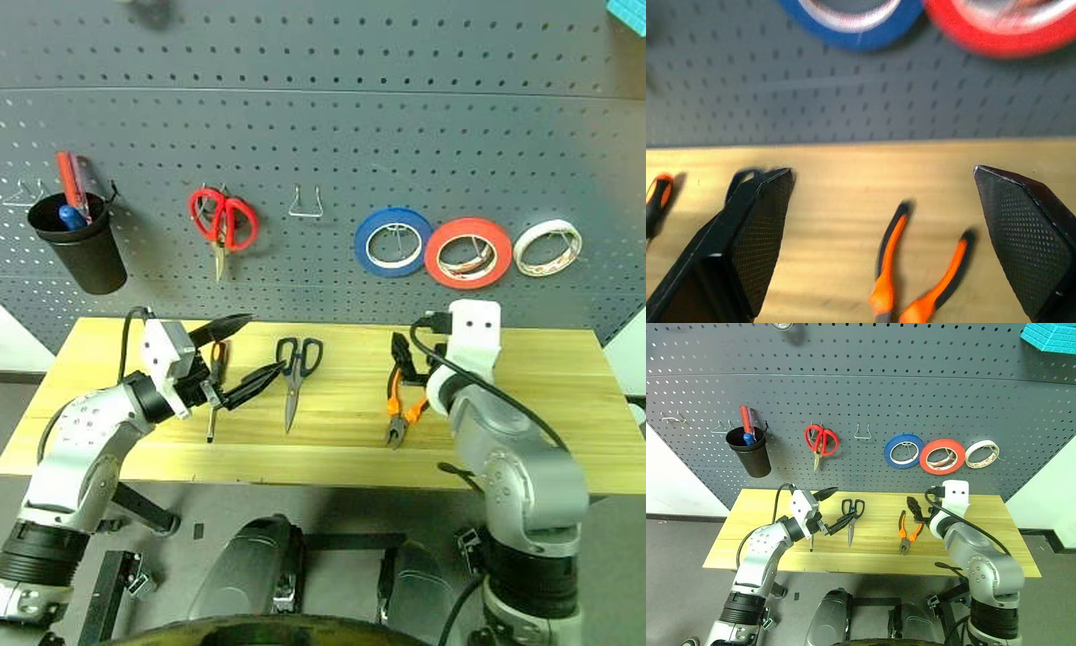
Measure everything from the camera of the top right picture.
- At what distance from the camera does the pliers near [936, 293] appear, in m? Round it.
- About 0.22 m.
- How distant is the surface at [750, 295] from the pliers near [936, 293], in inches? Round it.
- Straight line: 8 in.
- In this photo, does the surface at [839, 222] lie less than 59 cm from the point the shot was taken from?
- yes
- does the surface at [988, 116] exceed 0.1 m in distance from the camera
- yes
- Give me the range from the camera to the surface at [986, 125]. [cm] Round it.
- Maybe 30 cm.
